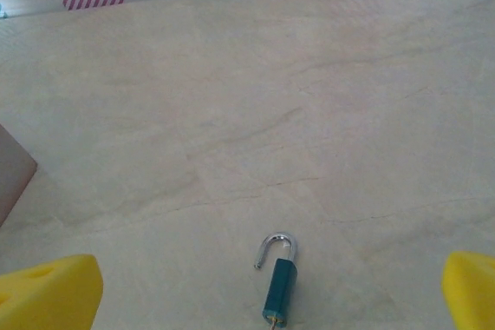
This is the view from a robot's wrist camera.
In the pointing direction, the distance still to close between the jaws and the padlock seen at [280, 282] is 46 mm.
